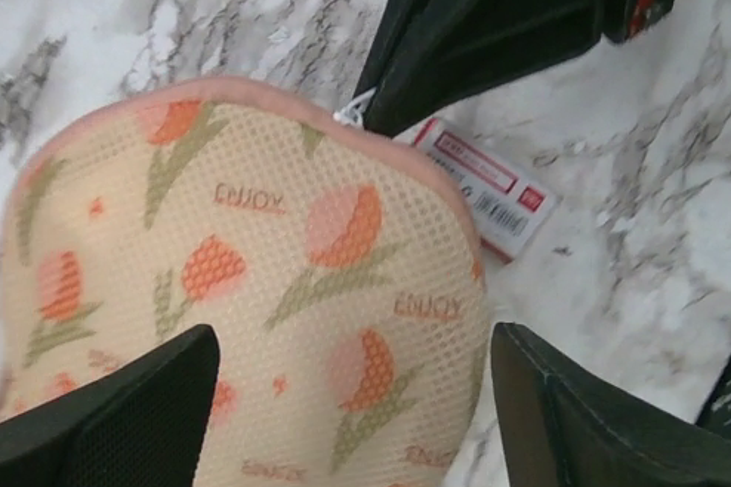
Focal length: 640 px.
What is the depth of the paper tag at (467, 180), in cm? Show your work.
Actual size ~ 7.1 cm
Opposite edges: (414, 141), (535, 232)
Apparent size = sqrt((535 - 414)**2 + (232 - 141)**2) = 151 px
Depth = focal length * actual size / apparent size = 640 * 7.1 / 151 = 30.1 cm
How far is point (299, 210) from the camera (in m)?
0.195
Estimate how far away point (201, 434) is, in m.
0.133
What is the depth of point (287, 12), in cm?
33.7
